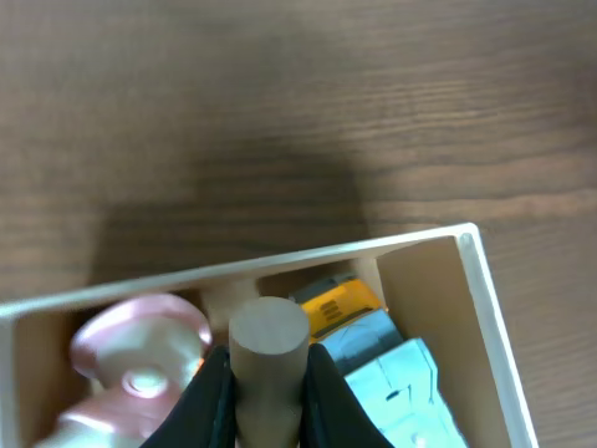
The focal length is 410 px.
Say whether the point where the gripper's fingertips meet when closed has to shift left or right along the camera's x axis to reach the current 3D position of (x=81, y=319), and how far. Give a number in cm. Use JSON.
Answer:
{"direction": "left", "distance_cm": 10.9}

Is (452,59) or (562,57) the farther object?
(562,57)

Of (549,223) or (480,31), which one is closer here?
(549,223)

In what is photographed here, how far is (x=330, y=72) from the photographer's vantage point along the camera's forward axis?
0.942 feet

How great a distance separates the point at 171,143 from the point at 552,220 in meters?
0.269

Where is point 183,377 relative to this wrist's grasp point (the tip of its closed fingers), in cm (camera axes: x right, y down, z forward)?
(-4.3, 3.6, 8.5)

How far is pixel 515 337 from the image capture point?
27.6 cm

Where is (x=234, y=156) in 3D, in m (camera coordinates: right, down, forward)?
(-0.042, -0.044, 0.261)

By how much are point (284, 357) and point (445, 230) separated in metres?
0.119

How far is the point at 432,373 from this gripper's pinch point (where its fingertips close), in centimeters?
11.0

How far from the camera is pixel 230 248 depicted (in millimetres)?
249

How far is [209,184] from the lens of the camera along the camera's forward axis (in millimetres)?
254

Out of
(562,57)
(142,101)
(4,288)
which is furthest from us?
(562,57)

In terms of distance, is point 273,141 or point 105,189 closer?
point 105,189

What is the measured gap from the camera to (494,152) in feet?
0.988

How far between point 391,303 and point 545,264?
121mm

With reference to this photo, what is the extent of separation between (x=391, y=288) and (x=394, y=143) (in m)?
0.102

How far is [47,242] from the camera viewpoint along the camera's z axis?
227 mm

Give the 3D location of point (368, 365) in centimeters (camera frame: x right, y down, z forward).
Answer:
(2.9, 5.9, 17.1)

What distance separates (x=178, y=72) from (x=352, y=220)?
152 millimetres

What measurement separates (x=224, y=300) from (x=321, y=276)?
62 mm

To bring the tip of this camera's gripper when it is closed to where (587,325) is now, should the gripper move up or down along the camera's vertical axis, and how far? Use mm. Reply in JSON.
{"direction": "down", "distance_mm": 35}

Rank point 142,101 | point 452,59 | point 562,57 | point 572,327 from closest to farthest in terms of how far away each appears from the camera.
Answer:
point 142,101
point 572,327
point 452,59
point 562,57

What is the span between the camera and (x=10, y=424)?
0.125 metres

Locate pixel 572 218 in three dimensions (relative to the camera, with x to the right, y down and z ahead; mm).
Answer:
(194, -4, 303)

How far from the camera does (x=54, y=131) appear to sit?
0.240 m

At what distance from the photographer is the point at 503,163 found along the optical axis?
11.84 inches
